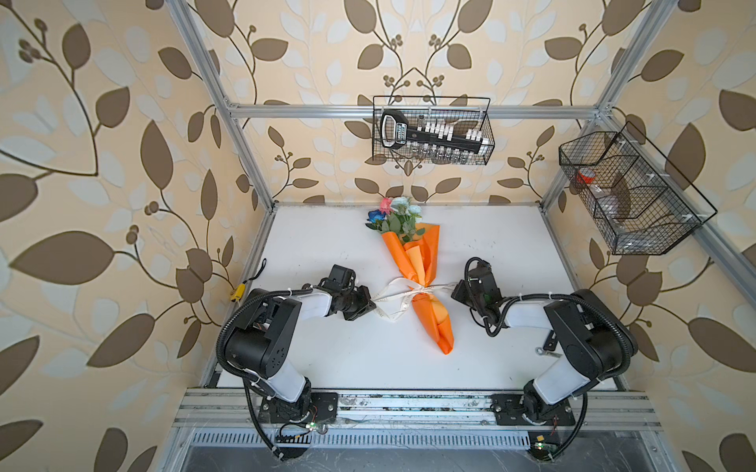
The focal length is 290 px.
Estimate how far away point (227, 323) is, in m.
0.438
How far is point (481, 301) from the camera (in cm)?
74.8
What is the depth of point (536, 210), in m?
1.214
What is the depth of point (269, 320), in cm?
52.6
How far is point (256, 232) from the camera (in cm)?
120.2
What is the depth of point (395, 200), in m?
1.142
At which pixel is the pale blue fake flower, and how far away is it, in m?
(405, 214), 1.161 m
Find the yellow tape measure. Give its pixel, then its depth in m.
(239, 292), 0.982 m
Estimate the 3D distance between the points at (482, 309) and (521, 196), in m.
0.685
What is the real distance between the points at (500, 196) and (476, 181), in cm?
14.1
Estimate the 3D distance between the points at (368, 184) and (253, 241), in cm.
51.9
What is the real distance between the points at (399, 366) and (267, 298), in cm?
46.7
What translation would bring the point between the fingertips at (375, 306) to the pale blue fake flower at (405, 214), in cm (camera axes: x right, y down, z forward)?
11.2, -31.0, 22.3
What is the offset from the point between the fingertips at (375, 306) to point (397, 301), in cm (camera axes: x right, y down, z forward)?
7.1, -1.7, -0.5
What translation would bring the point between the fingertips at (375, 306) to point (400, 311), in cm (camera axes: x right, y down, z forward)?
8.1, 1.6, -0.8
